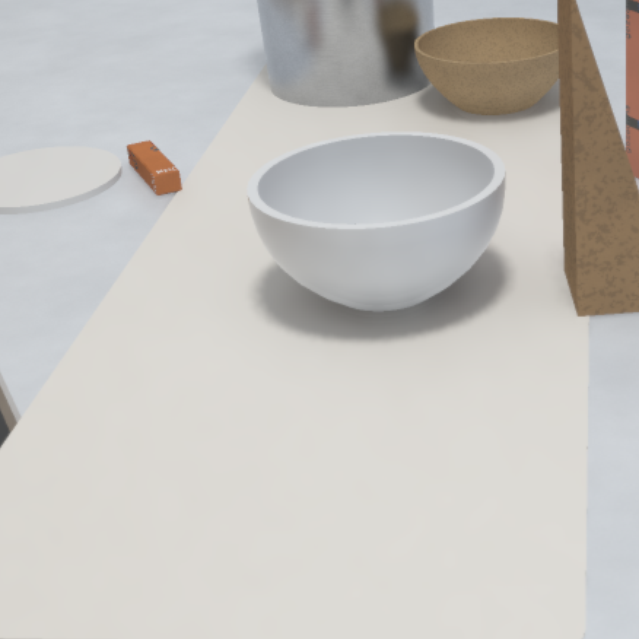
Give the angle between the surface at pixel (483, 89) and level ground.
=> ~61 deg
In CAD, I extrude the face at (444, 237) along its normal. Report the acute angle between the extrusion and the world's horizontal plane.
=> ~7 deg
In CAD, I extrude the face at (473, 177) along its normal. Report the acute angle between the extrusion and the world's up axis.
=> ~79 deg
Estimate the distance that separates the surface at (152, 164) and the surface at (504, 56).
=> ~24.2 cm
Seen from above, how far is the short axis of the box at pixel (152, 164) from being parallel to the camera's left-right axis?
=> ~19 deg
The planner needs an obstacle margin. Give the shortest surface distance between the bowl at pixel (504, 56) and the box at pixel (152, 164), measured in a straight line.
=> ~16.1 cm
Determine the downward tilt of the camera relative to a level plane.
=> ~27 deg
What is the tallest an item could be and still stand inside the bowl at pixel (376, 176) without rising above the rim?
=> ~5.0 cm
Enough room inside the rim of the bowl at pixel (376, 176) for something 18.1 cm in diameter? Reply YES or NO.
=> NO
